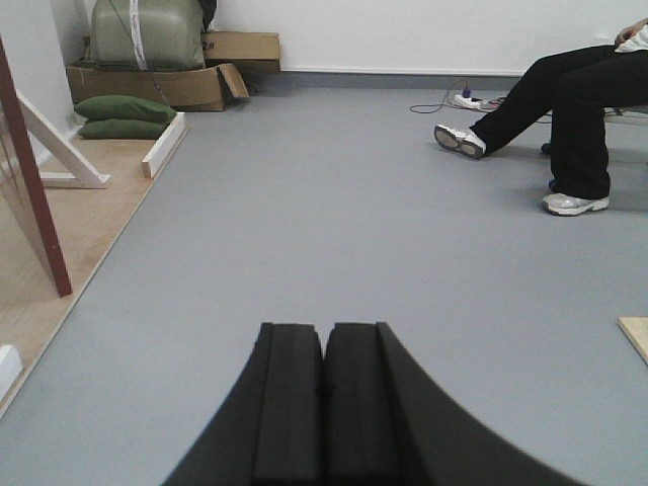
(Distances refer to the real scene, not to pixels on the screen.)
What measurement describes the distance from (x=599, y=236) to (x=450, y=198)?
1.876 ft

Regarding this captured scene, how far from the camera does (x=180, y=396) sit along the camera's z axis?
4.009 ft

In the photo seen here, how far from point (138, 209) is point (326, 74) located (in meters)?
1.943

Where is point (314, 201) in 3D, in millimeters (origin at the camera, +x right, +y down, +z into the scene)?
(-35, -101, 2088)

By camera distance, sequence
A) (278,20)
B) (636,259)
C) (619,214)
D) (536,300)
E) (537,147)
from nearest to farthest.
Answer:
(536,300) < (636,259) < (619,214) < (537,147) < (278,20)

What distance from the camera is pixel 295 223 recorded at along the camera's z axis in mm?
1934

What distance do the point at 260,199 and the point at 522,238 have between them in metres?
1.036

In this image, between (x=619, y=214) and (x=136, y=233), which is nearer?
(x=136, y=233)

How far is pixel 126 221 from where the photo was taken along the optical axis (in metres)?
1.905

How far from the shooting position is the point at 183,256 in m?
1.730

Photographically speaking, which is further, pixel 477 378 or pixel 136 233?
pixel 136 233

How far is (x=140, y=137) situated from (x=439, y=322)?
73.02 inches

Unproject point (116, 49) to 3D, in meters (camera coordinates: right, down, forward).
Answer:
(-1.144, -0.986, 2.814)

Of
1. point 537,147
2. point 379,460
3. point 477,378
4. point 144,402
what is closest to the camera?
point 379,460

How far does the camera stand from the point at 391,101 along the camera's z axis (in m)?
3.291

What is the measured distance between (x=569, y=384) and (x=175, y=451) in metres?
0.963

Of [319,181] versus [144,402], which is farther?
[319,181]

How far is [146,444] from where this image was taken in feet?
3.634

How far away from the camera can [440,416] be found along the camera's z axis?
9.7cm

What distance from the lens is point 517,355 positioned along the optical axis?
4.450 ft

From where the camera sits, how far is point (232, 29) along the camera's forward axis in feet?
10.976

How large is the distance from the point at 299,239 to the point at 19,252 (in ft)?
3.096

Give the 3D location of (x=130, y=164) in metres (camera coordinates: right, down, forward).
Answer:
(-0.891, -0.286, 2.334)
